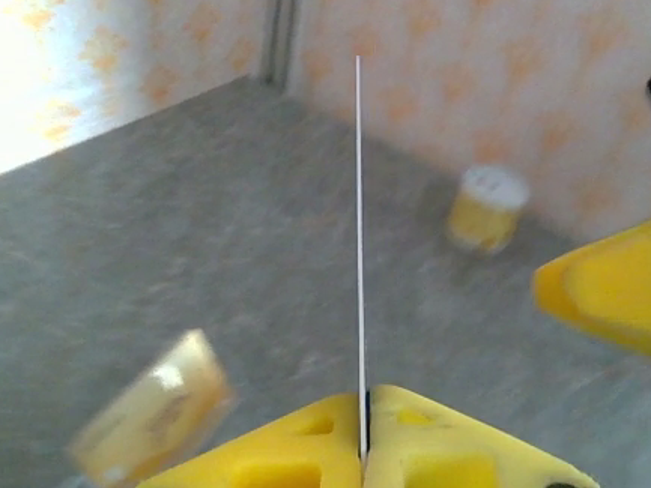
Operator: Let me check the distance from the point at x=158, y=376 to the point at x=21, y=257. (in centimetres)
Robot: 26.6 cm or so.
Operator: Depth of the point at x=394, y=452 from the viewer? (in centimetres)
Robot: Roughly 7.2 cm.
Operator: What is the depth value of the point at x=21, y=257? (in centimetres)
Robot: Maybe 53.3 cm.
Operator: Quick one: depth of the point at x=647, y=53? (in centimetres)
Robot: I'd estimate 58.5 cm.
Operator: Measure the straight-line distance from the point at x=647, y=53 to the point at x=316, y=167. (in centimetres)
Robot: It's about 38.6 cm.
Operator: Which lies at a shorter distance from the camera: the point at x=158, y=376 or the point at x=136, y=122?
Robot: the point at x=158, y=376
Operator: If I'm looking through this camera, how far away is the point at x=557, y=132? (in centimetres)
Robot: About 68.5 cm from the camera.
